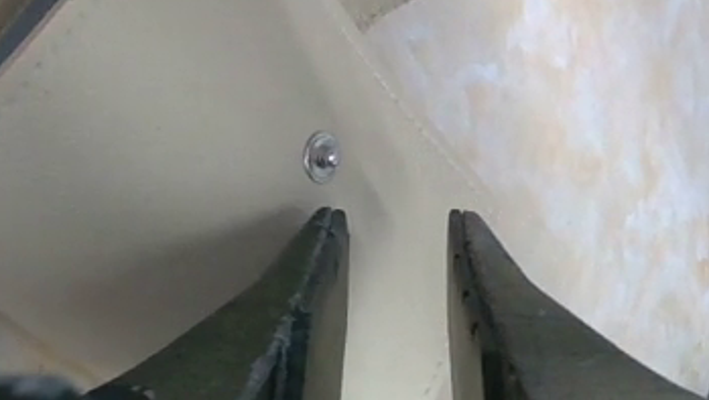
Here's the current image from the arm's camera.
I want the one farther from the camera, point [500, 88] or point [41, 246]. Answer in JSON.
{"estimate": "point [500, 88]"}
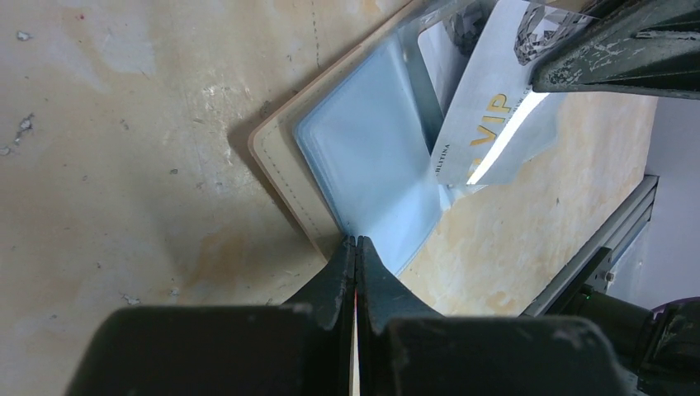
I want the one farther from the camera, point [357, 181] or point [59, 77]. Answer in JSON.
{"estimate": "point [357, 181]"}
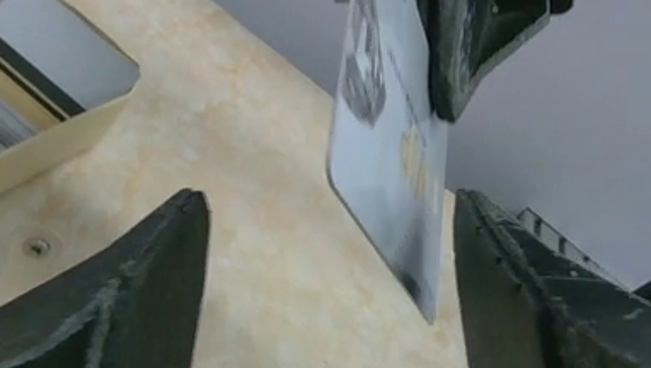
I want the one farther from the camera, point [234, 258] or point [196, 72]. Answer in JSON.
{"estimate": "point [196, 72]"}
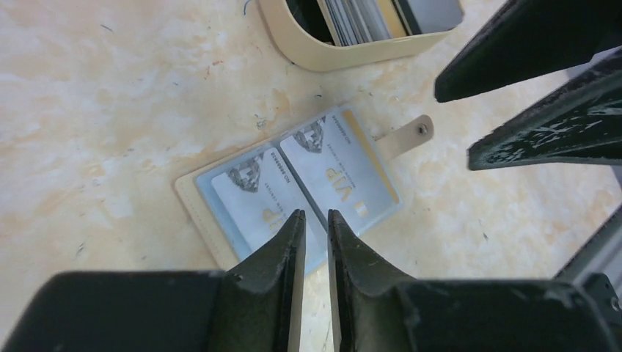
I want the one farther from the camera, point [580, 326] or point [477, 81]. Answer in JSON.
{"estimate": "point [477, 81]"}
